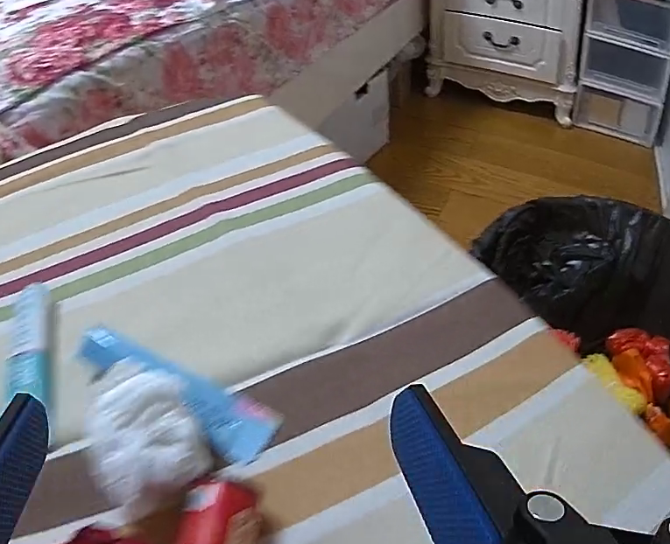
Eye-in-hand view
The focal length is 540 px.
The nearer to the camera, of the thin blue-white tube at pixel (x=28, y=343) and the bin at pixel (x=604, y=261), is the thin blue-white tube.
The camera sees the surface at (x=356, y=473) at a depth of 18.4 centimetres.
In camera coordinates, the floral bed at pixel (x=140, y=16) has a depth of 68.5 centimetres.
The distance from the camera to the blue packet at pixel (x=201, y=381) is 20.4 centimetres.
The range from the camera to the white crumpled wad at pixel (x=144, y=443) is 15.7 centimetres.
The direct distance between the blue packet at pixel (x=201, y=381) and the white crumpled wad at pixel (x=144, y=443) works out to 4.9 centimetres.
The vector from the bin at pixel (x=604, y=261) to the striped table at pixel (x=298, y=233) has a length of 27.9 centimetres.
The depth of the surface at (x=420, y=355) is 22.2 centimetres.
